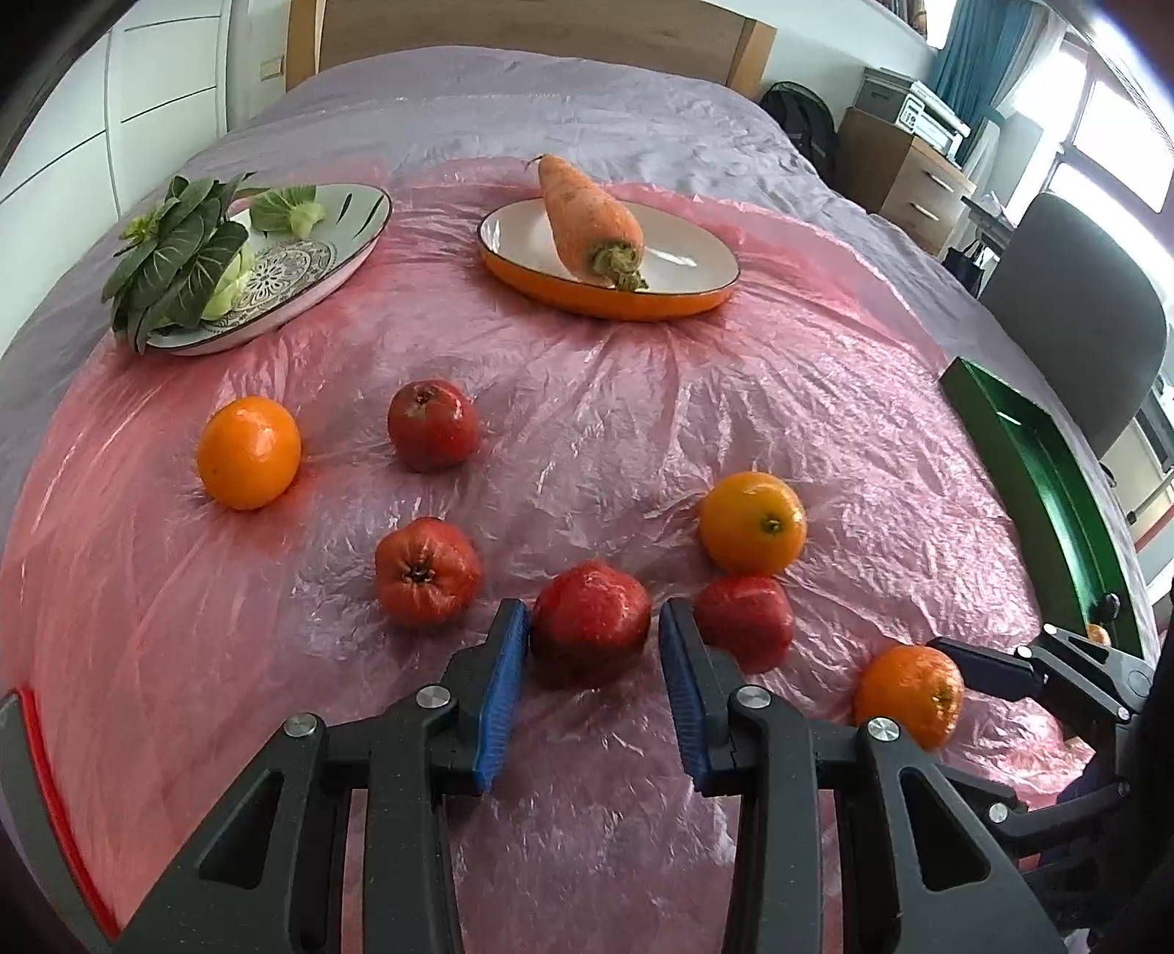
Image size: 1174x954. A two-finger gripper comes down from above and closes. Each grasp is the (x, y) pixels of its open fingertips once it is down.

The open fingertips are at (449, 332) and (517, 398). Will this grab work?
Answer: No

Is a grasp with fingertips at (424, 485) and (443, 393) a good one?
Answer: Yes

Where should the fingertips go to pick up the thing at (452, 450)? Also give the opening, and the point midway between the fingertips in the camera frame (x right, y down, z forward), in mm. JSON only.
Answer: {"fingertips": [[362, 409], [519, 461]], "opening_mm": 65, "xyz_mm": [-54, -22, 150]}

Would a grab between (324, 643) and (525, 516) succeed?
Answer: Yes

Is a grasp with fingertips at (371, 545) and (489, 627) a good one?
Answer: Yes

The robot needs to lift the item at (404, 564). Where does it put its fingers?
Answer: [[348, 619], [512, 550]]

